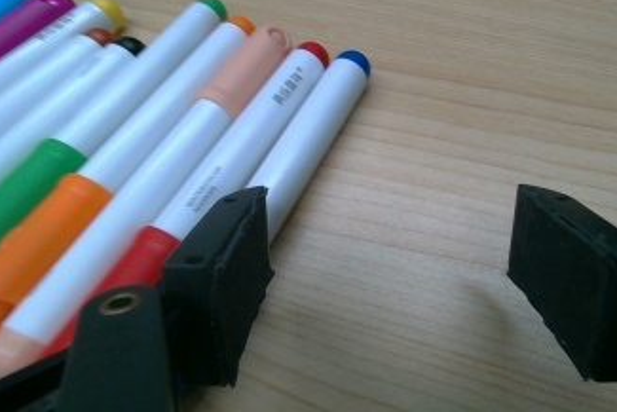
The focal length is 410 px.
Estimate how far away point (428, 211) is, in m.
0.128
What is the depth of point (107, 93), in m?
0.138
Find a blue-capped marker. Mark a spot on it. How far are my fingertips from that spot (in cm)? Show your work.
Where the fingertips would meet: pixel (386, 215), depth ~ 11.2 cm
Blue-capped marker: pixel (308, 135), depth ~ 12.8 cm
Ahead = object depth - fingertip depth = 12.8 - 11.2 = 1.6 cm
Right of the fingertips ~ -2.3 cm
Down from the fingertips ~ -2.4 cm
Straight-line distance = sqrt(ahead**2 + right**2 + down**2) = sqrt(1.6**2 + (-2.3)**2 + (-2.4)**2) = 3.7 cm
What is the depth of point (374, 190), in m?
0.133
